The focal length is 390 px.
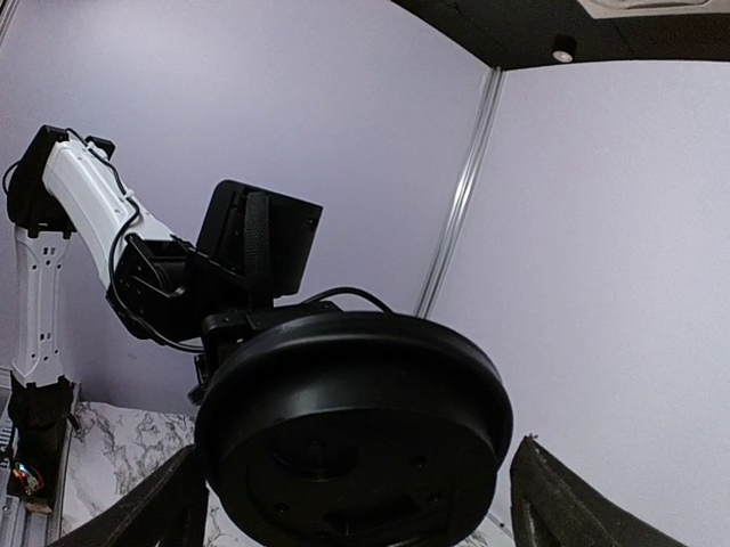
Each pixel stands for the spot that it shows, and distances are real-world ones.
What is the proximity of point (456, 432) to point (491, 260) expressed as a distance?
0.816 m

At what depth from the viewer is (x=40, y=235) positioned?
0.337m

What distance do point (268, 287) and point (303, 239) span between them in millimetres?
36

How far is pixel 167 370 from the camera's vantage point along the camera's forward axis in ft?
2.286

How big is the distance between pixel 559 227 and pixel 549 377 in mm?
294

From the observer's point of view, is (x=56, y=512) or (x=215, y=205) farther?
(x=56, y=512)

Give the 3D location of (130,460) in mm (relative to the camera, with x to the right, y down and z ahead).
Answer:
(-352, 298, 496)

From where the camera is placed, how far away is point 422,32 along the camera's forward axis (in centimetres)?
76.2

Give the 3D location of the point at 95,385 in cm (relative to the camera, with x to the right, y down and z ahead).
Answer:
(-50.7, 22.5, 62.9)

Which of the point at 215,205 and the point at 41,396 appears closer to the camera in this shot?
the point at 215,205

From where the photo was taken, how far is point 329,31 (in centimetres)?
66.7

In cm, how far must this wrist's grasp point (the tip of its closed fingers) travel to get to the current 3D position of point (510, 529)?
74.0

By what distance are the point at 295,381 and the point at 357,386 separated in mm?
13

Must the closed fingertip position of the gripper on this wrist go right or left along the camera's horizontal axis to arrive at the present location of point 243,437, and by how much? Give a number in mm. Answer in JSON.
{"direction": "left", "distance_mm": 25}

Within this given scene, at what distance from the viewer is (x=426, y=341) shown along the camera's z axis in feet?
0.262

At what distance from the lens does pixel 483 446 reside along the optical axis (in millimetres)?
79

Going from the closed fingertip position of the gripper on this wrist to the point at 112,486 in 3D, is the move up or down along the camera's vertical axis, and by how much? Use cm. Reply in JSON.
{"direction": "down", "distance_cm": 25.5}

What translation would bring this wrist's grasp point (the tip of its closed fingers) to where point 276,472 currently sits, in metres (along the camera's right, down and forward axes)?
(-0.019, -0.006, -0.013)

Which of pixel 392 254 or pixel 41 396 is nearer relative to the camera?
pixel 41 396

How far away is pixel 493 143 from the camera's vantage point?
2.922ft

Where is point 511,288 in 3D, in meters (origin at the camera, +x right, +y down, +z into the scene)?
(0.326, 0.039, 0.779)

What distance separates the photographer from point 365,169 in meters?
0.794

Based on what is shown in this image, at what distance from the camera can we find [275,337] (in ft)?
0.267

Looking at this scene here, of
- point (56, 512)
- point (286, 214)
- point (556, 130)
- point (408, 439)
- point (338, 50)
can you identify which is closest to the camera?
point (408, 439)

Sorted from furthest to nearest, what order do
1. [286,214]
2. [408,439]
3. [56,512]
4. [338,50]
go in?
[338,50]
[56,512]
[286,214]
[408,439]

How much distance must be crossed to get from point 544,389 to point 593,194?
0.383 metres

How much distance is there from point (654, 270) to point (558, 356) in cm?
23.6
